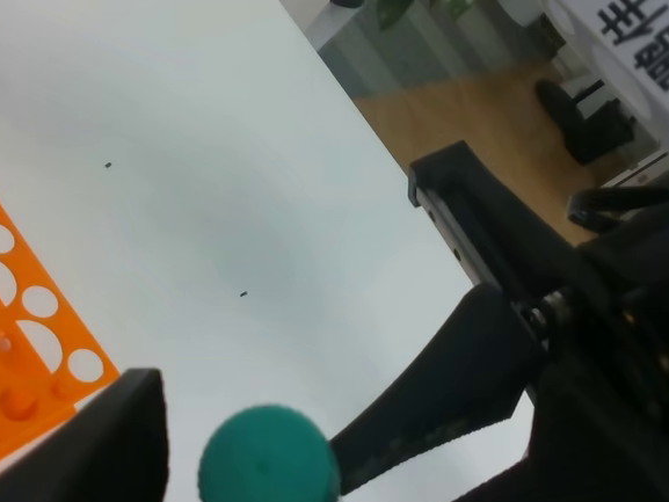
Operator: Check whether the distance from the camera to the wooden floor located at 464,114 exceeds 600 centimeters.
Robot: no
Operator: Checking: how far is the point at 431,123 from my camera right now?
Robot: 286 centimeters
Operator: Estimate depth: the point at 226,77.
Robot: 62 centimeters
